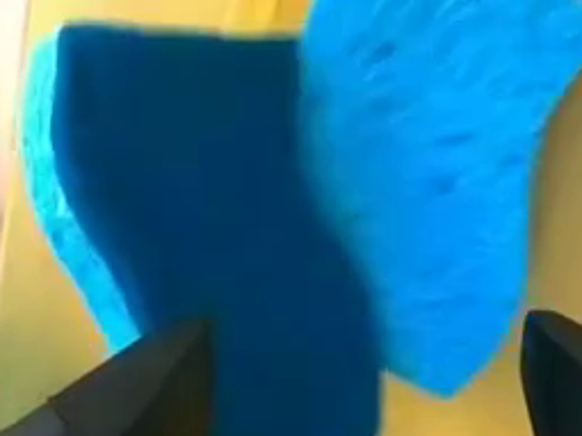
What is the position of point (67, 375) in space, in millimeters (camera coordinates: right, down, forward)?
(-61, 43, 205)

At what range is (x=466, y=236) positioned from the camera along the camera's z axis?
15.8 centimetres

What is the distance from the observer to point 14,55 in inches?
9.55

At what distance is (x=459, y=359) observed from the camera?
0.167 metres

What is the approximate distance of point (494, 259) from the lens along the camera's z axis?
158 mm

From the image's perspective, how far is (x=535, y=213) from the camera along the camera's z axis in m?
0.183

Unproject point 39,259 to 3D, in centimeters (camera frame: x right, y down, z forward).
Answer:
(-6.1, 1.0, 18.2)

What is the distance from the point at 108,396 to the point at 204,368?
0.80 inches

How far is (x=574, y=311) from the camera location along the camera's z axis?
0.606ft

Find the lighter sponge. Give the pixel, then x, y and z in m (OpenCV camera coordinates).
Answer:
[457, 147], at (0.035, -0.015, 0.152)

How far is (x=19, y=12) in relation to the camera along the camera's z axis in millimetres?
238

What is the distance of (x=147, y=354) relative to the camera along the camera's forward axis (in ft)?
0.285

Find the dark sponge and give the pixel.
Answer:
[195,261]

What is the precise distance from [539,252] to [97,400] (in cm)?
13.8
